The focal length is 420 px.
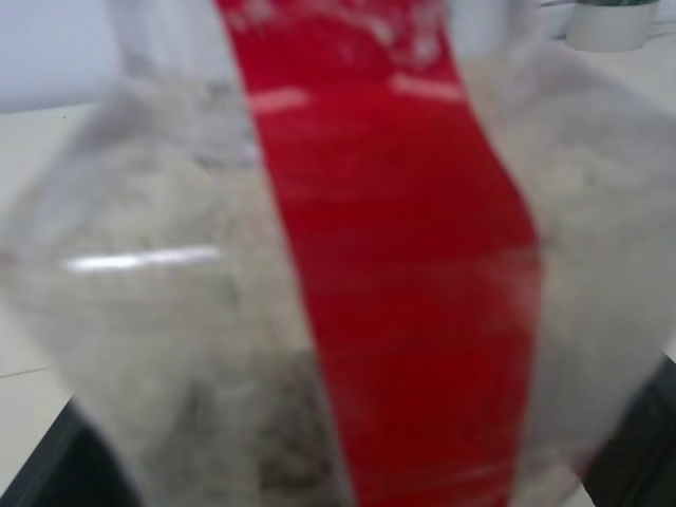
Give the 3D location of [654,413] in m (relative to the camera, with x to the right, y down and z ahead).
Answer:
(0.050, 0.025, 0.065)

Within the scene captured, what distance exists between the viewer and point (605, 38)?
450mm

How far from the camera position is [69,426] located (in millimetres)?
64

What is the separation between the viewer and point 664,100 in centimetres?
27.6

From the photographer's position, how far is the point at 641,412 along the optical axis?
0.224ft

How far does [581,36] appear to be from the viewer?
0.450 metres

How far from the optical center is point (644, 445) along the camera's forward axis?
6.7 centimetres

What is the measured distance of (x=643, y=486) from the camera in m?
0.065

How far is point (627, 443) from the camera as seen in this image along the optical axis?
0.070 metres

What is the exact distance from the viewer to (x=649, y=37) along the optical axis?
1.641ft

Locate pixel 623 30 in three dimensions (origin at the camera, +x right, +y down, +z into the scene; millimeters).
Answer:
(314, -249, 450)
